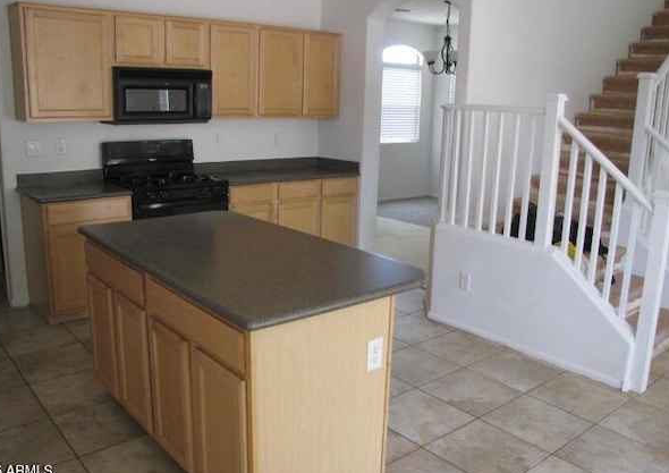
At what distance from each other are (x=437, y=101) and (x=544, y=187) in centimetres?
652

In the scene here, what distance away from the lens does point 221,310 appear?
1.92m

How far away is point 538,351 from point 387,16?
3315mm

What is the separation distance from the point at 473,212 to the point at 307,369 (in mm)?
3157

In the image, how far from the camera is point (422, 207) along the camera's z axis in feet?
30.3

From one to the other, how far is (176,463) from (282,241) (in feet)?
3.53

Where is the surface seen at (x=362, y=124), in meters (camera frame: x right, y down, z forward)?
(0.26, -1.04, 5.65)

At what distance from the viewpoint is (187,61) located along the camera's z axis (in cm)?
476

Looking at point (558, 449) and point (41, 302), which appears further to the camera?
point (41, 302)

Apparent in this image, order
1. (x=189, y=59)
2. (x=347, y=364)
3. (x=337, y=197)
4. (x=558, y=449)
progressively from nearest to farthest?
1. (x=347, y=364)
2. (x=558, y=449)
3. (x=189, y=59)
4. (x=337, y=197)

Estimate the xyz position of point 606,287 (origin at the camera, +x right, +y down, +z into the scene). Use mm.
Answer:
(1568, 295, 3552)

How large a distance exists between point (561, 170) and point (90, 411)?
171 inches

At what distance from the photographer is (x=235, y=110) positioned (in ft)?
16.9

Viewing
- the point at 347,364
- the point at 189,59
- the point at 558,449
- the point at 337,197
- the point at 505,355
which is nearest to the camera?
the point at 347,364

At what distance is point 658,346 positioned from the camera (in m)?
3.60

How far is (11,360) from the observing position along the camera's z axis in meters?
3.65

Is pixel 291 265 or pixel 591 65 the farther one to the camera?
pixel 591 65

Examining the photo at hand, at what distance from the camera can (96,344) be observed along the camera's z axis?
123 inches

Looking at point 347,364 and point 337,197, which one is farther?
point 337,197

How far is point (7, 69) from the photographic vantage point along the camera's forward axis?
167 inches

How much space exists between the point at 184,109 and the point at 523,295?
9.40ft

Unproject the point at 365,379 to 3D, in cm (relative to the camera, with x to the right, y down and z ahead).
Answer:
(11, 52, 221)

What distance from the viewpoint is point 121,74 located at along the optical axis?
4.36 meters
